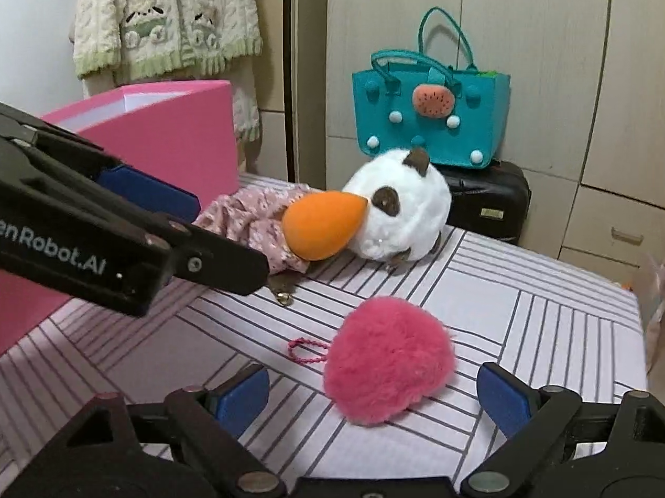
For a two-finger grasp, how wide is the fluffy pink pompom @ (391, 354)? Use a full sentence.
Edge to edge, the fluffy pink pompom @ (391, 354) spans 5.8 centimeters.

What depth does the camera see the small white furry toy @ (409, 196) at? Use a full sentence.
From where the picture was taken, the small white furry toy @ (409, 196) is about 23.7 centimeters away.

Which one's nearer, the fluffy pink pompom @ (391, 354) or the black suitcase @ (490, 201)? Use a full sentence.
When the fluffy pink pompom @ (391, 354) and the black suitcase @ (490, 201) are compared by distance to the camera, the closer is the fluffy pink pompom.

